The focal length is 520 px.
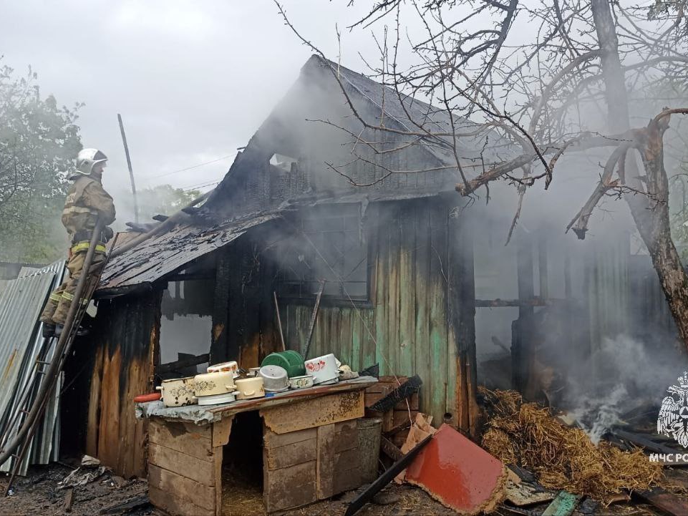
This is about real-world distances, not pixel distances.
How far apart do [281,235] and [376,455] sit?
3508 mm

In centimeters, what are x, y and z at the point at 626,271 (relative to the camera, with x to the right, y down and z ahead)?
(534, 26, 958)

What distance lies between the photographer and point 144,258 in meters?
7.85

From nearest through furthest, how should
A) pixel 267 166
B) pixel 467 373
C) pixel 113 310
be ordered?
pixel 467 373
pixel 113 310
pixel 267 166

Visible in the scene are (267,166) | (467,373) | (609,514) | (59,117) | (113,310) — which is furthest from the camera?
(59,117)

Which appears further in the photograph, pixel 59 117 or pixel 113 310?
pixel 59 117

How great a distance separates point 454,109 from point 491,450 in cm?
392

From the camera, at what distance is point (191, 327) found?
331 inches

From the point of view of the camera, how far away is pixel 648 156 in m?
5.51

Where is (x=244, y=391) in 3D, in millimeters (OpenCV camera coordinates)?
(-979, 1315, 5144)

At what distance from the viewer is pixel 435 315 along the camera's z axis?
6.39 metres

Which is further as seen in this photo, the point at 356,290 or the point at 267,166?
the point at 267,166

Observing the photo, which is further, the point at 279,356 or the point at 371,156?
the point at 371,156

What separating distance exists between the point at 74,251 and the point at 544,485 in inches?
247

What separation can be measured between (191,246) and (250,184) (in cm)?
208

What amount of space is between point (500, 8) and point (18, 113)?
1302 centimetres

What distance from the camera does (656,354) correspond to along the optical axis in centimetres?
917

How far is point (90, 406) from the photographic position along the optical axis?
7537 millimetres

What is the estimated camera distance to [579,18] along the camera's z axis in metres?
6.62

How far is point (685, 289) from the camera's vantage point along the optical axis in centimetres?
547

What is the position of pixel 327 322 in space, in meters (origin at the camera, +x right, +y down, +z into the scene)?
(-0.24, 0.94, 7.59)

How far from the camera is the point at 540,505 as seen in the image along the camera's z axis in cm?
511

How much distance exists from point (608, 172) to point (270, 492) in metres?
4.71
